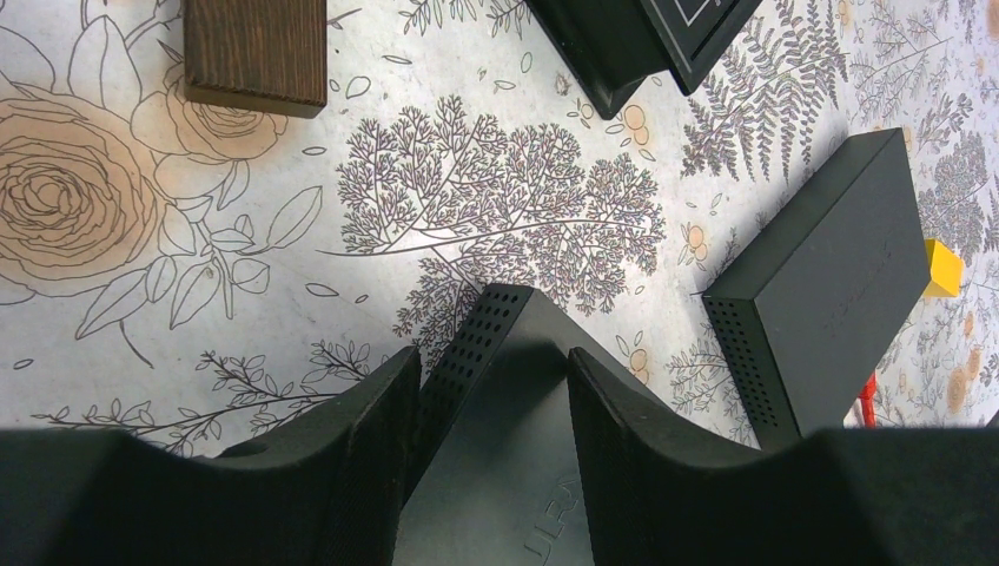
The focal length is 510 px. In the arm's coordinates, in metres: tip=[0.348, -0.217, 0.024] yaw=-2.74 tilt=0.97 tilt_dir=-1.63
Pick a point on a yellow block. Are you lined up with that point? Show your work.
Yellow block: at (945, 262)
Going straight down, the gripper lands at: (494, 352)
Offset right in the picture ≈ 0.324 m
Offset up in the picture ≈ 0.030 m
Picture right, in the arm's axes = (cos(yaw), sin(yaw)) = (cos(-2.74), sin(-2.74)) = (-0.920, -0.391)
Picture up, in the arm's axes = (-sin(yaw), cos(yaw)) = (0.391, -0.920)
Move = offset right * picture right + offset up * picture up = 0.324 * (-0.920, -0.391) + 0.030 * (0.391, -0.920) = (-0.286, -0.154) m
Target = tip + move = (0.348, -0.217) + (-0.286, -0.154) = (0.062, -0.371) m
Length of the move = sqrt((-0.286)^2 + (-0.154)^2) = 0.325 m
Lined up (within 0.02 m)? 0.325 >= 0.02, so no
